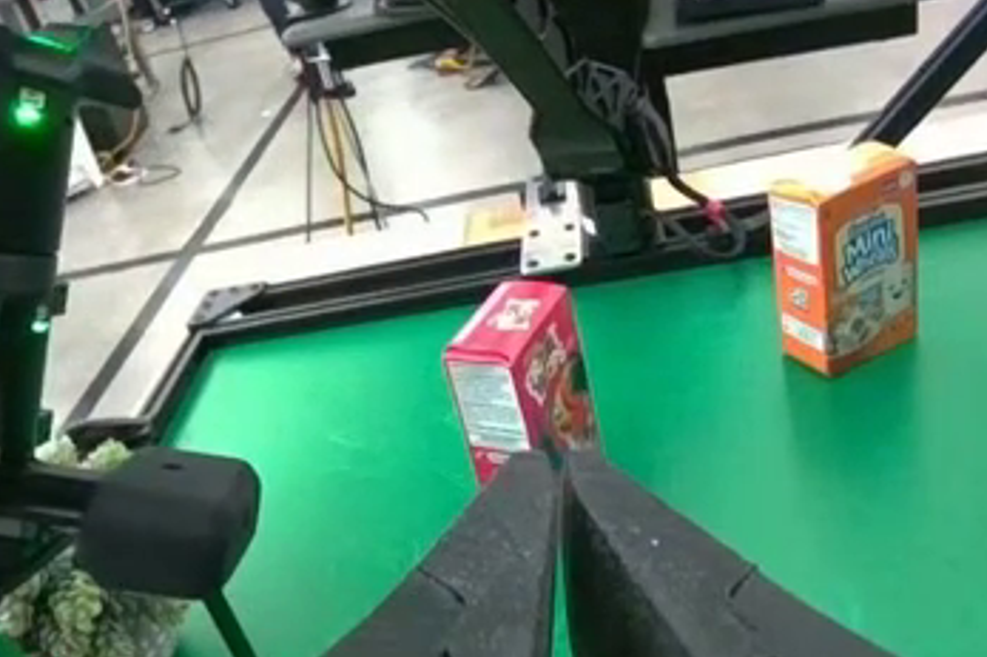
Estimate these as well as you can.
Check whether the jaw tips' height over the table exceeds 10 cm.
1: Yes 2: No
1
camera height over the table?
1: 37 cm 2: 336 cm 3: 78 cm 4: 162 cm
1
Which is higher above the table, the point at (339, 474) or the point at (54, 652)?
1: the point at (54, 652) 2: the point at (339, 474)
1
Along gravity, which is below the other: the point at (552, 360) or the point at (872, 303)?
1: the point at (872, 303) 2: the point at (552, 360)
1
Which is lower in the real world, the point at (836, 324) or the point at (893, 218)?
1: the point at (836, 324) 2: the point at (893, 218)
1
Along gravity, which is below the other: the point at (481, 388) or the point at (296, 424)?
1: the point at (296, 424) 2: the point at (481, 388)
1
